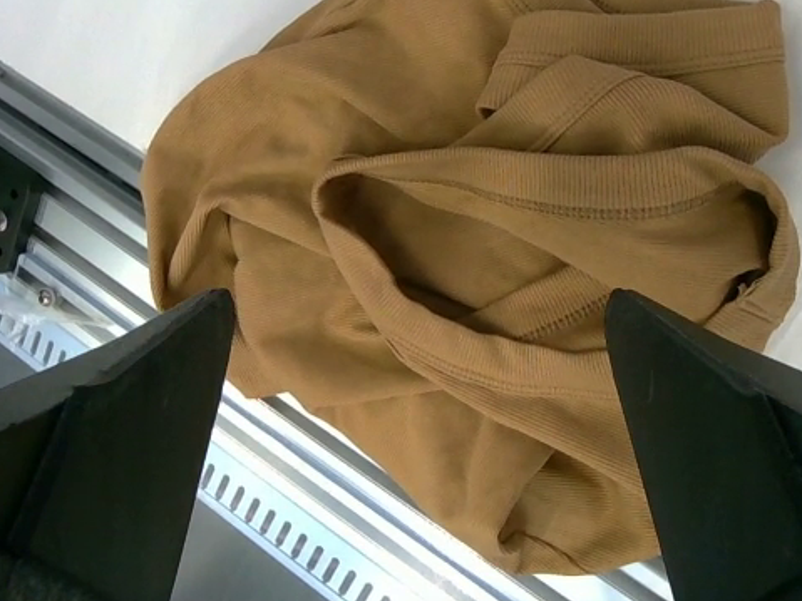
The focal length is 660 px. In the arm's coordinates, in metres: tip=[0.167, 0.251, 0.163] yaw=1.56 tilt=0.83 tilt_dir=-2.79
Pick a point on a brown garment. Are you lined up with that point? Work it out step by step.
Brown garment: pixel (513, 126)
Spot straight below the gripper: (522, 244)
Offset right in the image ≈ -0.003 m
Offset up in the image ≈ 0.045 m
Image right, in the arm's axes = (cos(yaw), sin(yaw)) = (cos(1.56), sin(1.56)) = (0.011, 1.000)
Image up, in the arm's axes = (-sin(yaw), cos(yaw)) = (-1.000, 0.011)
Move = offset right × image right + offset up × image up = -0.003 × (0.011, 1.000) + 0.045 × (-1.000, 0.011) = (-0.045, -0.003) m
Target = tip + move = (0.167, 0.251) + (-0.045, -0.003) = (0.122, 0.248) m
Distance to move = √((-0.045)² + (-0.003)²) = 0.045 m
Lined up (within 0.02 m)? 0.045 ≥ 0.02, so no
